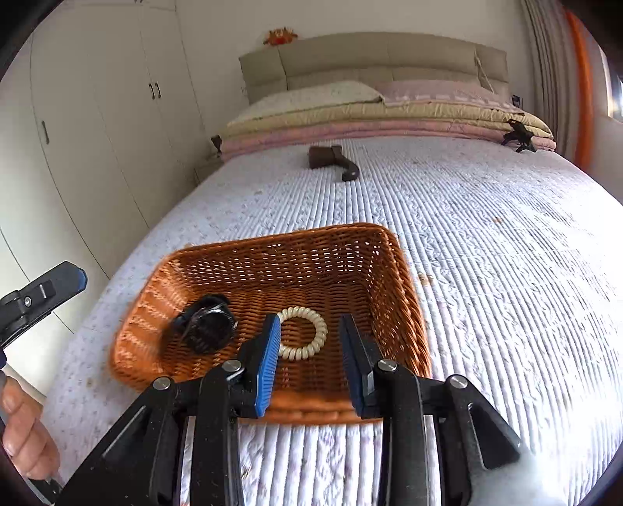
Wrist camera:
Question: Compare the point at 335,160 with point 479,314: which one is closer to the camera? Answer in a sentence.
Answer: Point 479,314 is in front.

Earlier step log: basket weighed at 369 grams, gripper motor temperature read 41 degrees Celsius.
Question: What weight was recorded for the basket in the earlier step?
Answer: The basket was recorded at 369 grams.

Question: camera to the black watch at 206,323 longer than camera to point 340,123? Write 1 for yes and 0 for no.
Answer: 0

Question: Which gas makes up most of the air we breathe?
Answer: Nitrogen

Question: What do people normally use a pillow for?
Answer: A pillow is normally used to support the head while sleeping or resting.

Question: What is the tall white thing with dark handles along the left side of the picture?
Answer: It looks like a built-in white wardrobe with several doors.

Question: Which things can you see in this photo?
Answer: I can see a bed with pillows and a padded headboard, a wicker basket holding a black watch-like item and a cream coiled ring, a dark brown curved object, a black hair clip-like item, white wardrobes, curtains, a hand and black gripper jaws.

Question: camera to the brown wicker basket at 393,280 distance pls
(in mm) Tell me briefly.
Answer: Depth: 182 mm.

